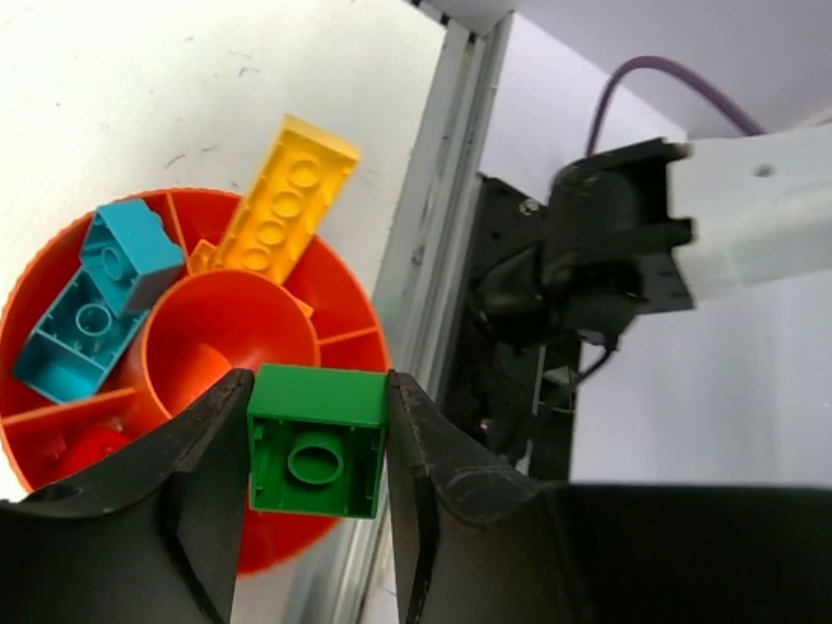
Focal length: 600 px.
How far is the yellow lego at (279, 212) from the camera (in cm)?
24.2
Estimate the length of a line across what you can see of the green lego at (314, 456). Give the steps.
Actual span ≈ 3.6 cm
Edge pixels: (310, 512), (321, 369)
Apparent span = sqrt((321 - 310)^2 + (512 - 369)^2) = 143 px
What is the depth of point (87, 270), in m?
0.231
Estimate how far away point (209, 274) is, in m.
0.209
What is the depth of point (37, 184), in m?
0.305
